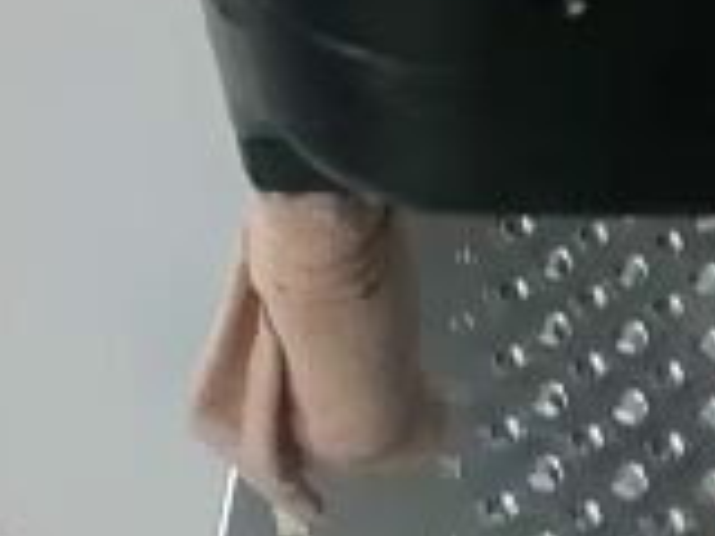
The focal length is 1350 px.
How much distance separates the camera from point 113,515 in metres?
0.318

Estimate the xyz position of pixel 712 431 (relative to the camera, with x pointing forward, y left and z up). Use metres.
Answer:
(0.323, -0.087, -0.040)

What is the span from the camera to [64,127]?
1.248ft

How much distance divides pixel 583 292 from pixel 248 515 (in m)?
0.102

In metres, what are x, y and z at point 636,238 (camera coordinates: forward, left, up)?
(0.355, -0.074, 0.008)

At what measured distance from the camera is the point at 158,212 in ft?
1.198

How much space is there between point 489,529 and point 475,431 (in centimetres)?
2.5

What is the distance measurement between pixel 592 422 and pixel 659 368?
2.4 centimetres

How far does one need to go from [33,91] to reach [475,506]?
17.0 cm

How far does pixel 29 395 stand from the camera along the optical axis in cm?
33.5

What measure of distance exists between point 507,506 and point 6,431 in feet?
0.389

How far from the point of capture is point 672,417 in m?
0.326

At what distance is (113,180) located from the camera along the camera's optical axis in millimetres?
370

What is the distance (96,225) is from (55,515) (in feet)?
0.264

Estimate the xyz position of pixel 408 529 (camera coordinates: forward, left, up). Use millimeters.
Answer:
(311, -12, -60)

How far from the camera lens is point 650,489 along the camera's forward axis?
315mm

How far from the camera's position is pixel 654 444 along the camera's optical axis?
1.060 feet

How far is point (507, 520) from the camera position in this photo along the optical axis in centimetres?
31.2
